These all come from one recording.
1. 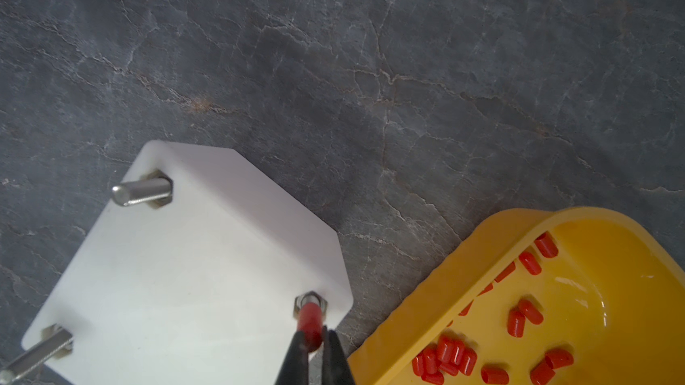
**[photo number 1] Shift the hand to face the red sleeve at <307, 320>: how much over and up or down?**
left 0.2cm / up 0.4cm

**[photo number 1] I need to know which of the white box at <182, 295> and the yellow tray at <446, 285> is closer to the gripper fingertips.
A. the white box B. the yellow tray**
A. the white box

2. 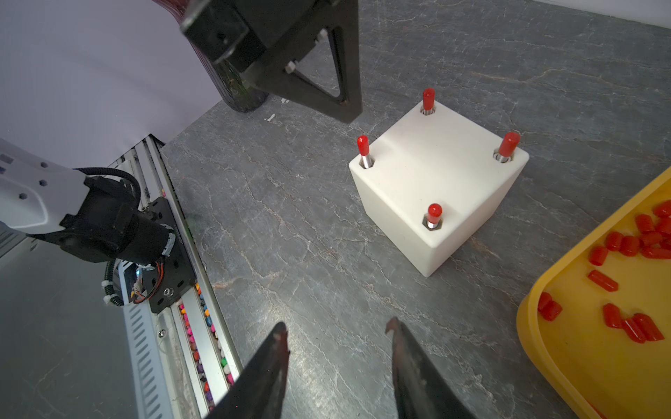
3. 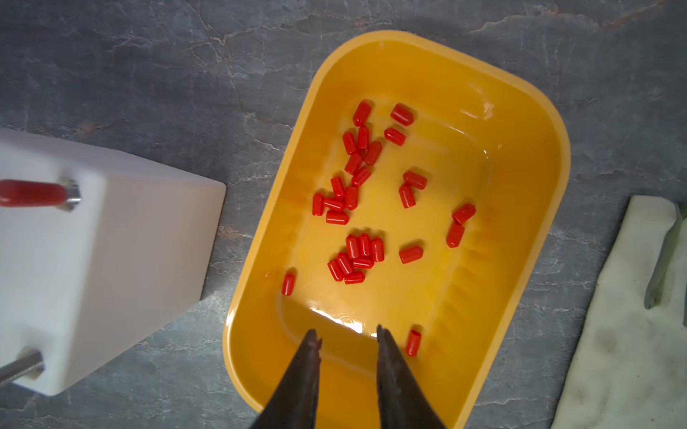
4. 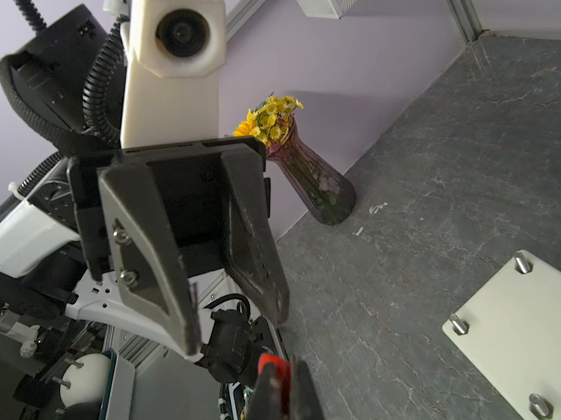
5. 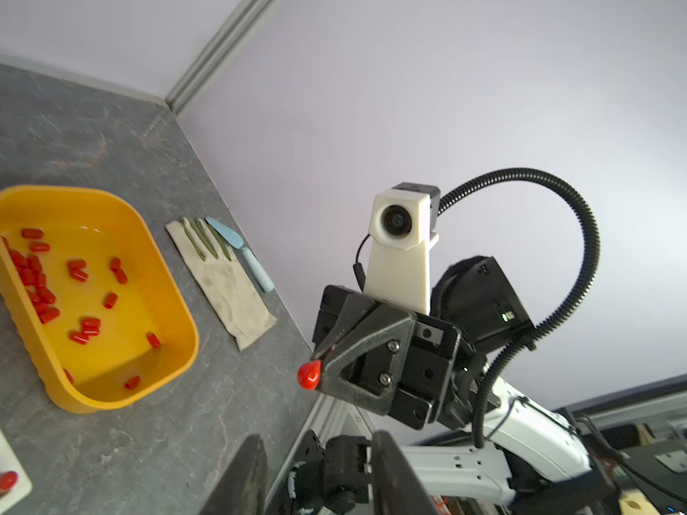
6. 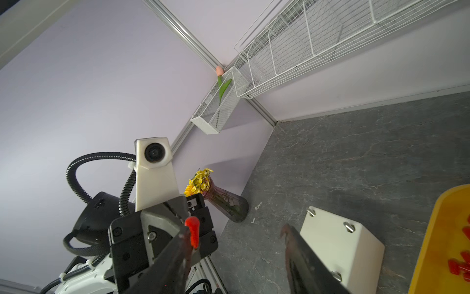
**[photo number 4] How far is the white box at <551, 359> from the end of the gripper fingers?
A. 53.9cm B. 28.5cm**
B. 28.5cm

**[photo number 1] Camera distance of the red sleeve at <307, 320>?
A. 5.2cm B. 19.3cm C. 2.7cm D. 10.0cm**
D. 10.0cm

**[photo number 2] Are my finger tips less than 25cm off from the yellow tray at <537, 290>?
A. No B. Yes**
B. Yes

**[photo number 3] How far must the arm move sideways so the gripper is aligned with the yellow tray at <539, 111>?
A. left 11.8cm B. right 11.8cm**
B. right 11.8cm

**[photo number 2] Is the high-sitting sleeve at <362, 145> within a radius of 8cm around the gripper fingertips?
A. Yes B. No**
B. No

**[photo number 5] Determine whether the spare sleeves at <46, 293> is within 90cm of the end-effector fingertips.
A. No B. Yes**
B. Yes

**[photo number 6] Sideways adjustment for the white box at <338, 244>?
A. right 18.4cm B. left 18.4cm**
A. right 18.4cm

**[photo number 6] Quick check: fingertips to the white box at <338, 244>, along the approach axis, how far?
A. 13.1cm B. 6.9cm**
A. 13.1cm

